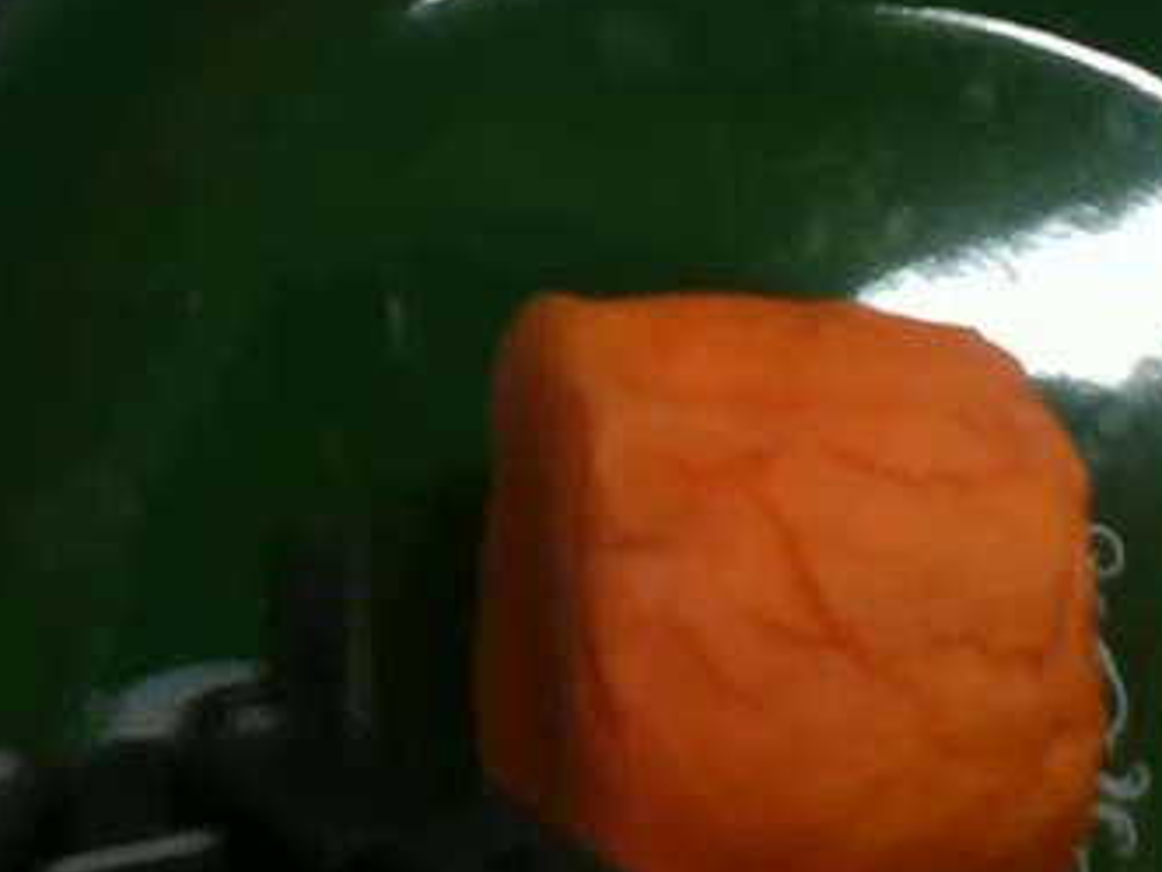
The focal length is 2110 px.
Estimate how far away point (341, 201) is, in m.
0.231
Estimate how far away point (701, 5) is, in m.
0.239
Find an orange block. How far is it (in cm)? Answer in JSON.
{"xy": [778, 593], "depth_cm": 17.3}
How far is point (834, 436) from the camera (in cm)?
18.0
